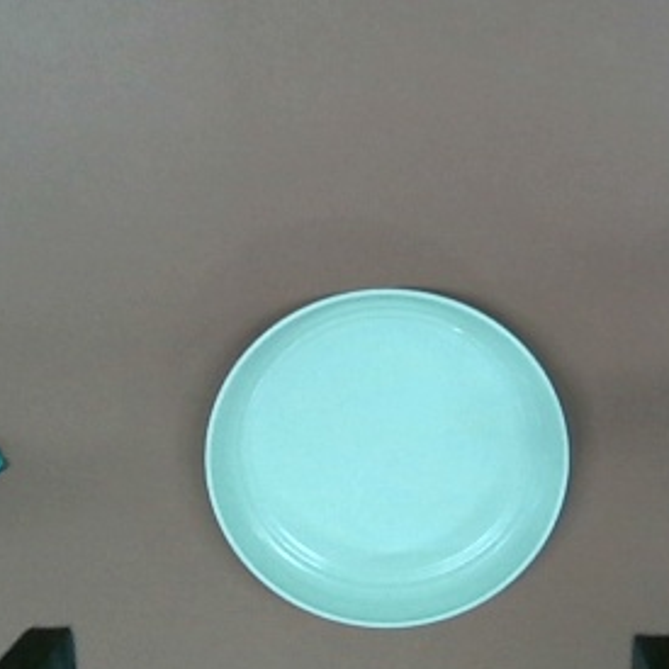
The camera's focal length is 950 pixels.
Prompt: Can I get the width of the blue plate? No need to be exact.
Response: About 0.20 metres.

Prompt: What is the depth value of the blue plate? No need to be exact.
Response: About 0.53 metres.

